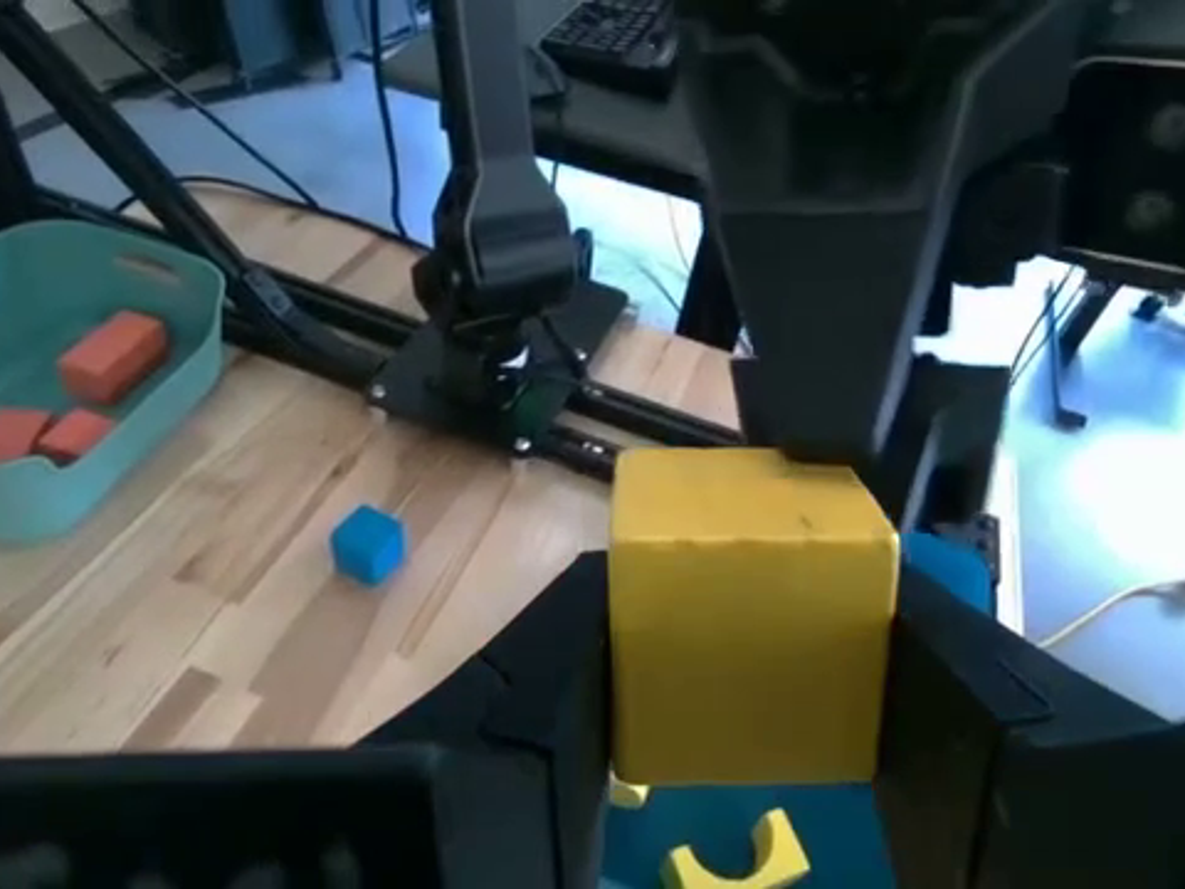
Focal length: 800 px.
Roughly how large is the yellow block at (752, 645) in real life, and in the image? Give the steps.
Physical size ≈ 3.9 cm
Edges: (752, 450), (752, 784)
Size in pixels = 784 - 450 = 334 px
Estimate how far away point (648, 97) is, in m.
0.832
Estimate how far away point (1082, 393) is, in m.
2.355
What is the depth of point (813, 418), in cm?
9.6
